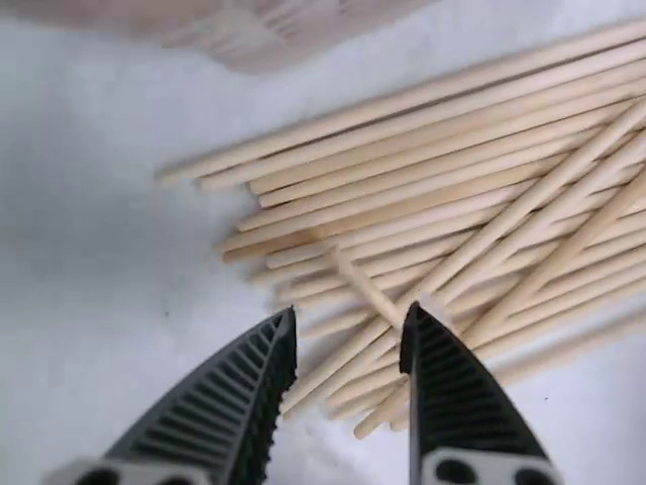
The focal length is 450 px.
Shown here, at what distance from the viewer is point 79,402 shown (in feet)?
0.666

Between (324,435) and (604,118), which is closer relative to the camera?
(604,118)

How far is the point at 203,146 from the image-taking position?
17.0cm

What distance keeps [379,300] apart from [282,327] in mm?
64

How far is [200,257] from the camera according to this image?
0.181 meters

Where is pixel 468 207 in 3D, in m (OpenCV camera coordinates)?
(0.053, -0.013, 0.166)

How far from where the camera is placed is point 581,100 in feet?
0.498

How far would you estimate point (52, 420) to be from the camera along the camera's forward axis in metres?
0.206

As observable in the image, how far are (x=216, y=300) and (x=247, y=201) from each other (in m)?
0.044

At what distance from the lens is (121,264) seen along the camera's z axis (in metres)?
0.184

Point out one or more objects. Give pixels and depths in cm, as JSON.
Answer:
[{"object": "chopsticks", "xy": [424, 192], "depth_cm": 16.5}]

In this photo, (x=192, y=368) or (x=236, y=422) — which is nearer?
(x=236, y=422)

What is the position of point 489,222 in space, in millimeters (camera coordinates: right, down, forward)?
(61, -8, 168)

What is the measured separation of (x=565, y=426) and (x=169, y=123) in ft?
0.666

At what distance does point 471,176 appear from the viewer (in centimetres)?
16.2

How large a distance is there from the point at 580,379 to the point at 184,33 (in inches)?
7.99

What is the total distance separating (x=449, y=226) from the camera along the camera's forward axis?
0.168 metres
